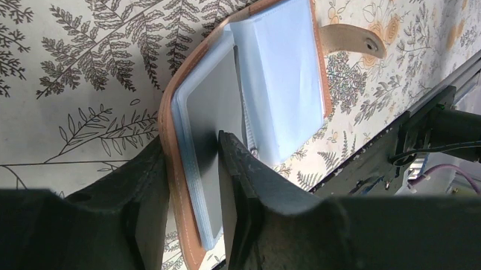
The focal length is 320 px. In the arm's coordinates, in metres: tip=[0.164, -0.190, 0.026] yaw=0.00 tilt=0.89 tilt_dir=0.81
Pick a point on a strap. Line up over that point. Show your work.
Strap: at (343, 36)
Spot straight below the gripper: (197, 139)
Error right in the picture ≈ 0.140 m
Error up in the picture ≈ 0.039 m
Picture right, in the arm's axes = (cos(yaw), sin(yaw)) = (cos(0.00), sin(0.00)) = (1.000, 0.000)
Picture up, in the arm's axes = (-sin(yaw), cos(yaw)) = (0.000, 1.000)
Move = error right × picture right + error up × picture up = 0.140 × (1.000, 0.000) + 0.039 × (0.000, 1.000) = (0.140, 0.039) m
New position = tip + move = (0.164, -0.190) + (0.140, 0.039) = (0.304, -0.151) m
Length of the move = √(0.140² + 0.039²) = 0.145 m
Already lined up (within 0.02 m)? 0.145 ≥ 0.02, so no
